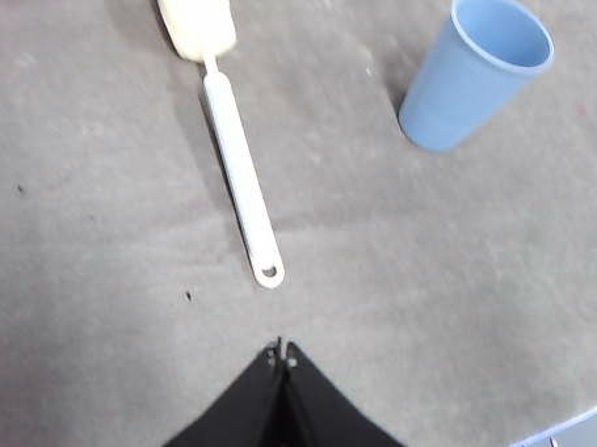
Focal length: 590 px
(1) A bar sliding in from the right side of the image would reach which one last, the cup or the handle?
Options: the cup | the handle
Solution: the handle
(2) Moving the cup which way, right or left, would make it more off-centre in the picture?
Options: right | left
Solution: right
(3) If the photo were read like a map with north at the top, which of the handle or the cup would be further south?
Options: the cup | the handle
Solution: the handle
